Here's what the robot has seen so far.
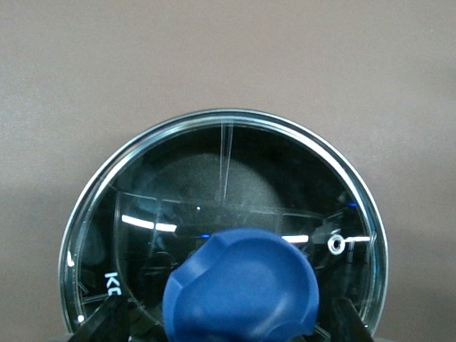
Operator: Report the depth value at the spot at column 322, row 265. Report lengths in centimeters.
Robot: 20.6 cm
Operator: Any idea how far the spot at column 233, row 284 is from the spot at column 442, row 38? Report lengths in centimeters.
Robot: 29.2 cm
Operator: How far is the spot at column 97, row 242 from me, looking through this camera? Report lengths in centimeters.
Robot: 18.6 cm
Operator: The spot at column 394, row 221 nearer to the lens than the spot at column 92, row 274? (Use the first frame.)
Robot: nope
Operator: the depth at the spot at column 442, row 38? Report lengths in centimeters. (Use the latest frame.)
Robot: 29.2 cm
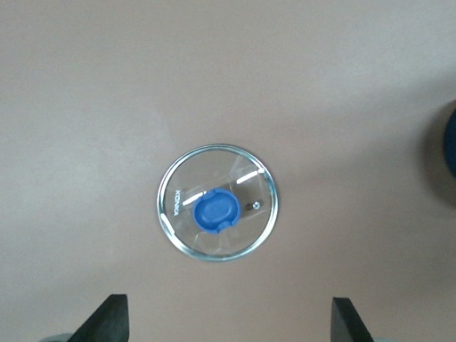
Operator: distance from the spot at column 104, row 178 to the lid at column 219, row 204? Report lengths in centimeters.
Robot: 17.3 cm
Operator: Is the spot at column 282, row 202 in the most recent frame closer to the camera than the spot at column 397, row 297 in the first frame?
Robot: nope
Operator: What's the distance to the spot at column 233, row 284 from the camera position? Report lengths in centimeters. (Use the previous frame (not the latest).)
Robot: 13.1 cm
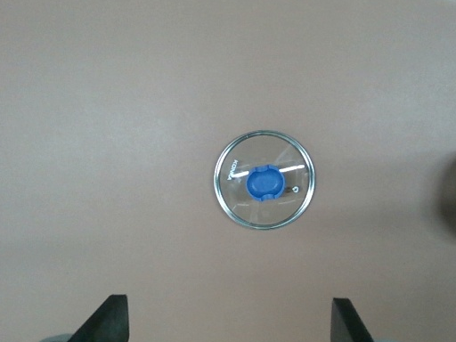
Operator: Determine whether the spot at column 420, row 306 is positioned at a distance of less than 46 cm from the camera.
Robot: nope
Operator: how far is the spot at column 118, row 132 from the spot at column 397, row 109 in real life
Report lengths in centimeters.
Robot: 48.3 cm
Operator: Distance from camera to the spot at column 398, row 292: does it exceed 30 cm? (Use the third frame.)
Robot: yep
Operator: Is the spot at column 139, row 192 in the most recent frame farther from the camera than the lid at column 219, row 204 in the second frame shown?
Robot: yep
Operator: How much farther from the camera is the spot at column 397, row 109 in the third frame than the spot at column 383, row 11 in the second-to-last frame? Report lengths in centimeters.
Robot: 9.8 cm
